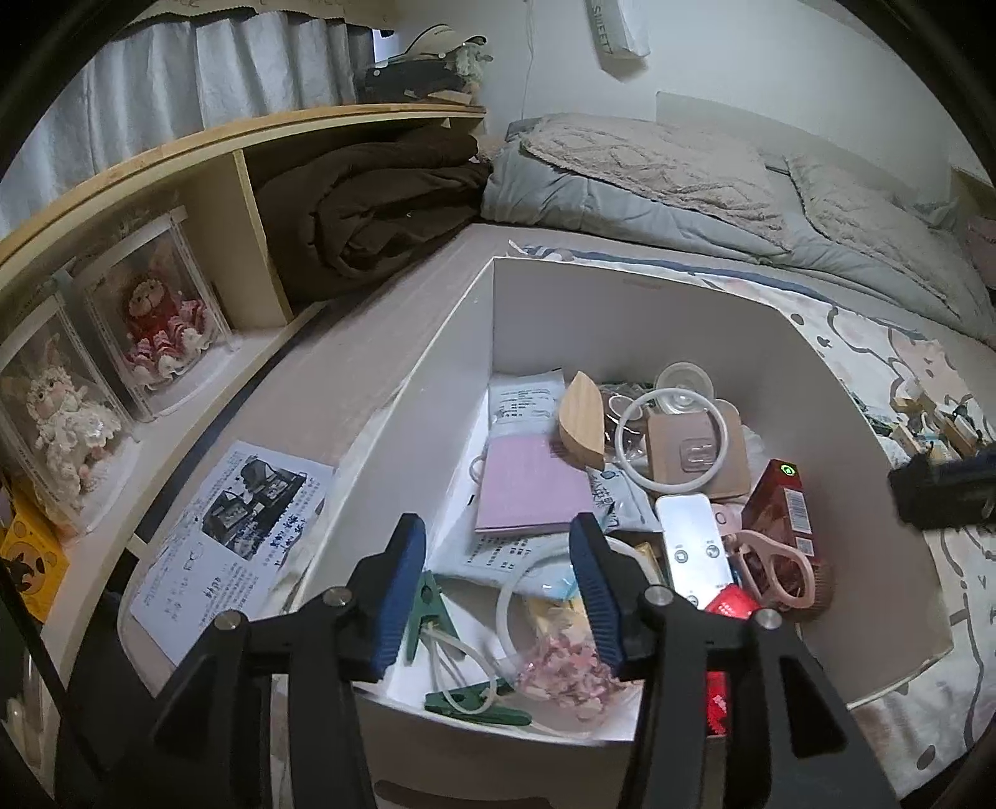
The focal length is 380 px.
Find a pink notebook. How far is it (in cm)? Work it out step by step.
Position in the image: (530, 490)
Opposite edges: (481, 484), (589, 484)
Apparent size = 589 - 481 = 108 px
Actual size ≈ 6.4 cm
Depth = focal length × actual size / apparent size = 380 × 6.4 / 108 = 22.5 cm
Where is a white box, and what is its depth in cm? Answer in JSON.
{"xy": [527, 315], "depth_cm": 32.1}
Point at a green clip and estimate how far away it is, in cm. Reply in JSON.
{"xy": [472, 697], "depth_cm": 14.9}
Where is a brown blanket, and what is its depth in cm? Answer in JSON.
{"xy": [350, 217], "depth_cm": 39.0}
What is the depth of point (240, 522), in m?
0.253
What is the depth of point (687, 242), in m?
0.698
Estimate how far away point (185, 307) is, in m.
0.344
